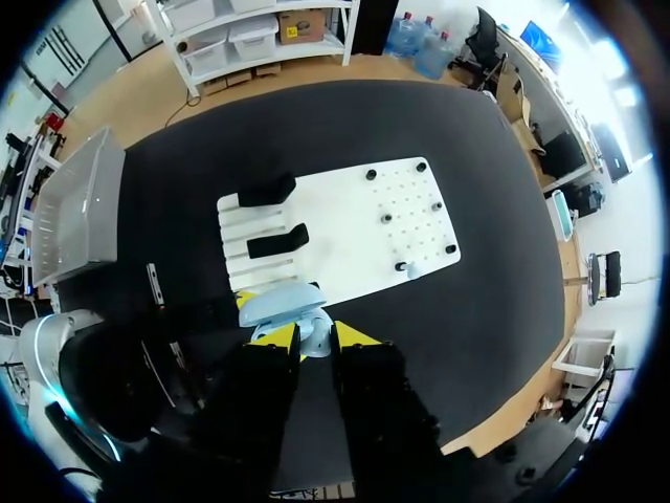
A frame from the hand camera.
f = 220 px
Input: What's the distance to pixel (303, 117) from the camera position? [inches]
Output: Looks like 11.5 in.
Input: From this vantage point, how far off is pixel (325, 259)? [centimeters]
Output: I'd estimate 25.2 cm.
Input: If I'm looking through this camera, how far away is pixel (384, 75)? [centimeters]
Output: Close to 124.7 cm.
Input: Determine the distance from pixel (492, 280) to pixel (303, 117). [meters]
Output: About 0.382 m.
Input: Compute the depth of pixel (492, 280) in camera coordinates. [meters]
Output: 0.265 m from the camera.
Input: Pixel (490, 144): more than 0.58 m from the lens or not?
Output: No
